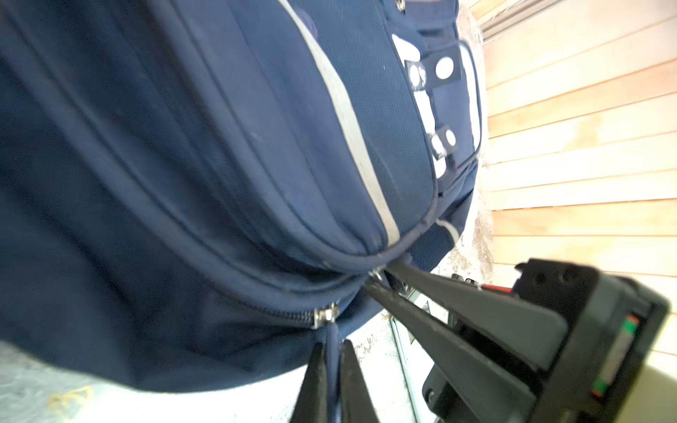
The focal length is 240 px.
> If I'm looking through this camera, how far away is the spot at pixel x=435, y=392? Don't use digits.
fourteen centimetres
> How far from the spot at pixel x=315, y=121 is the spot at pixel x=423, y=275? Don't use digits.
eight centimetres
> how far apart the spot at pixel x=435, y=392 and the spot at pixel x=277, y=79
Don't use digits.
seventeen centimetres
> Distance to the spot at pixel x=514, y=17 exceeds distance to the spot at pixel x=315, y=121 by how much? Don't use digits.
fifty centimetres
